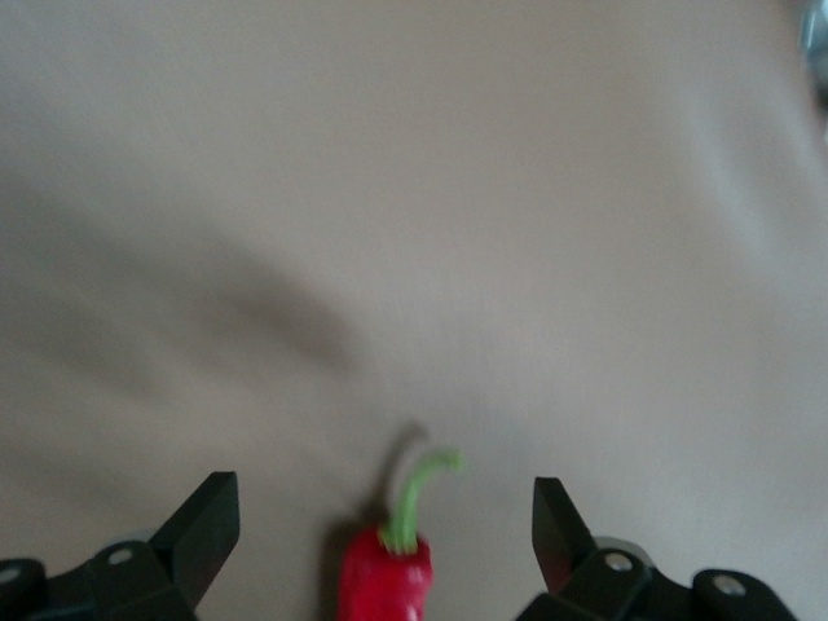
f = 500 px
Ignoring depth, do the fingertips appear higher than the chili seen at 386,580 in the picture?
Yes.
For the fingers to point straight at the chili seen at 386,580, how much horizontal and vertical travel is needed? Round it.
The offset is 0.00 m to the left and 0.05 m down.
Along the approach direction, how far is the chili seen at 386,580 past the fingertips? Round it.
Looks like 0.04 m.
